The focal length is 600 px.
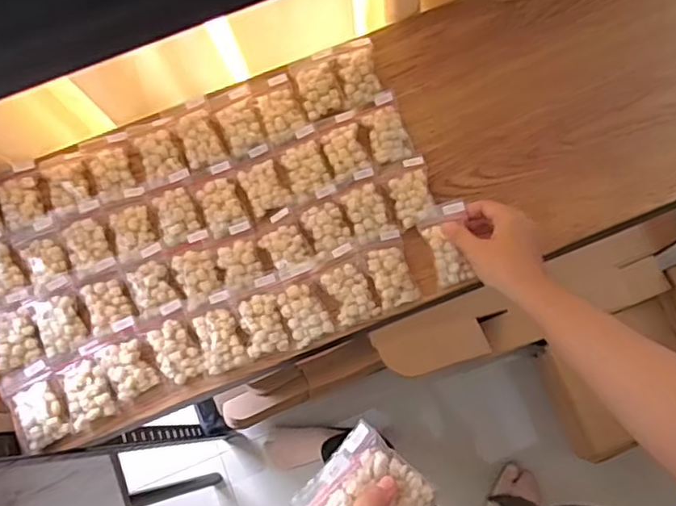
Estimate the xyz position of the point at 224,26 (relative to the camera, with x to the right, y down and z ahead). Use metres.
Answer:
(-0.120, -0.242, 0.664)

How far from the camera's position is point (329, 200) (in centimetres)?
60.1

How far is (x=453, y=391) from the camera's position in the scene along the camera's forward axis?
208.3 cm

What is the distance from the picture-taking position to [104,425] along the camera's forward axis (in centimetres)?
57.5

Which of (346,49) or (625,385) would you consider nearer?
(625,385)

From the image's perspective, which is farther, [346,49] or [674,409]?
[346,49]

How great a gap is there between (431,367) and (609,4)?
0.58 metres

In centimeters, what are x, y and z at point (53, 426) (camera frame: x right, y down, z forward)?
(-26.2, 16.2, 56.6)

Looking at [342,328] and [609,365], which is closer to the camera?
[609,365]

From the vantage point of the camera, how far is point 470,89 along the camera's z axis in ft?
2.07

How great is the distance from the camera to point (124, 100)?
65.5 centimetres

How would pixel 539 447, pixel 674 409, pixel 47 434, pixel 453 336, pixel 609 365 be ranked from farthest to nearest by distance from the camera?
pixel 539 447 → pixel 453 336 → pixel 47 434 → pixel 609 365 → pixel 674 409

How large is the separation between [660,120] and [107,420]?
0.63 meters

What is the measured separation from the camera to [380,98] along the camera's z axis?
0.63 m

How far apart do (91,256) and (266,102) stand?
0.23 metres

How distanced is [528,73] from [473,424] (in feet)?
5.48

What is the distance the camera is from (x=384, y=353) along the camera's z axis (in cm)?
95.9

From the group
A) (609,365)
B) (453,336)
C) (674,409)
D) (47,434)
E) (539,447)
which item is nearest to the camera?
(674,409)

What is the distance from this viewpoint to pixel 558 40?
0.64 metres

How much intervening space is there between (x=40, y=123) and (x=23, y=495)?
49.6 centimetres

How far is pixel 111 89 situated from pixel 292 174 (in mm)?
210

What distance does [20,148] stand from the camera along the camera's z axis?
678 millimetres

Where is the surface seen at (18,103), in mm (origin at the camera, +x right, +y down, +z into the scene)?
(-338, -158, 671)
